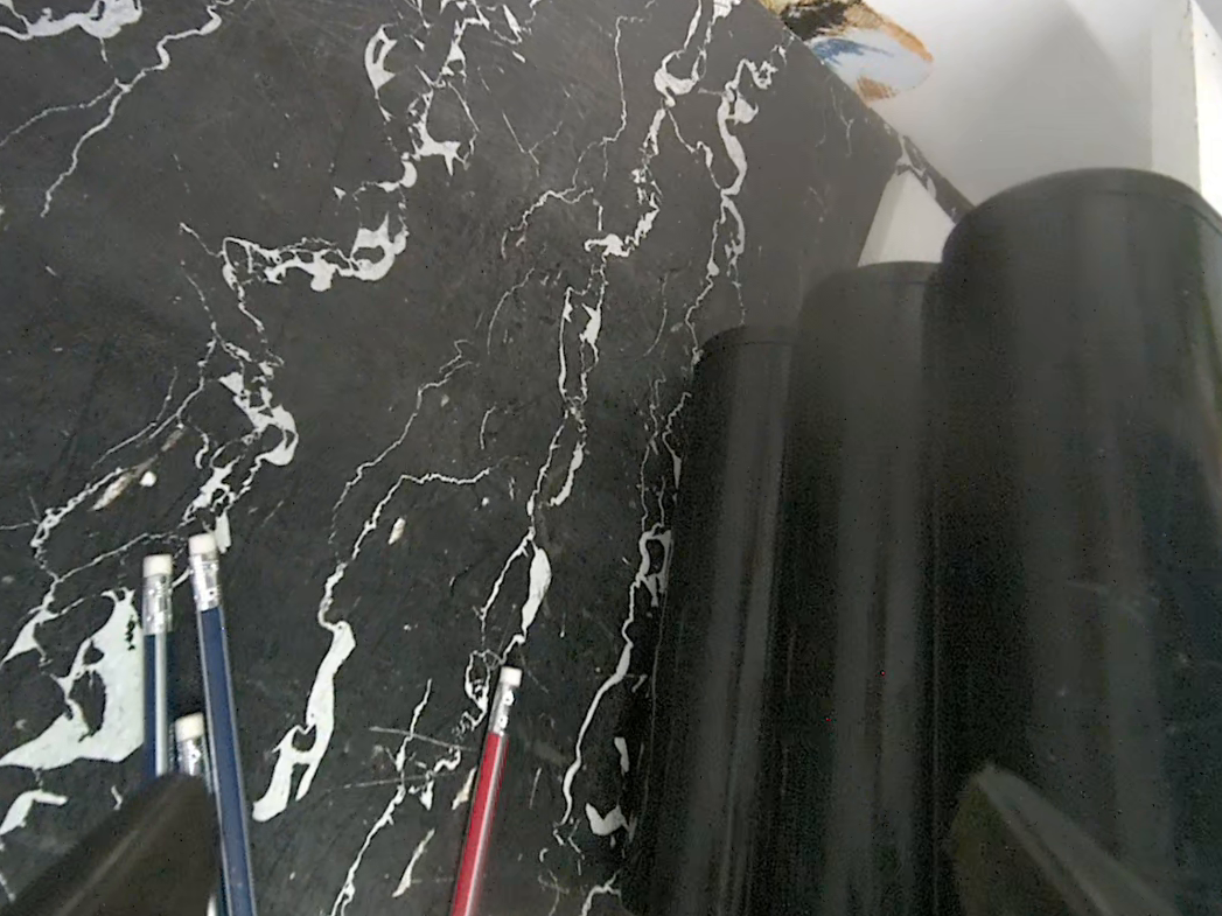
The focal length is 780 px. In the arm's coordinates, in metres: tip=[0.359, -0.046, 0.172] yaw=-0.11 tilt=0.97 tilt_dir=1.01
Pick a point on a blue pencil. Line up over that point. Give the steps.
Blue pencil: at (221, 713)
Where the gripper would land: (285, 748)
Error right in the image: about -0.019 m
Error up in the image: about 0.009 m
Image right, in the arm's axes = (cos(yaw), sin(yaw)) = (cos(-0.11), sin(-0.11)) = (0.994, -0.110)
Image up, in the arm's axes = (-sin(yaw), cos(yaw)) = (0.110, 0.994)
Move = error right * image right + error up * image up = -0.019 * (0.994, -0.110) + 0.009 * (0.110, 0.994) = (-0.018, 0.011) m
Goal = tip + move = (0.359, -0.046) + (-0.018, 0.011) = (0.341, -0.035) m
Length of the move = sqrt((-0.018)^2 + 0.011^2) = 0.021 m
Lined up before moving (within 0.02 m)? 0.021 >= 0.02, so no
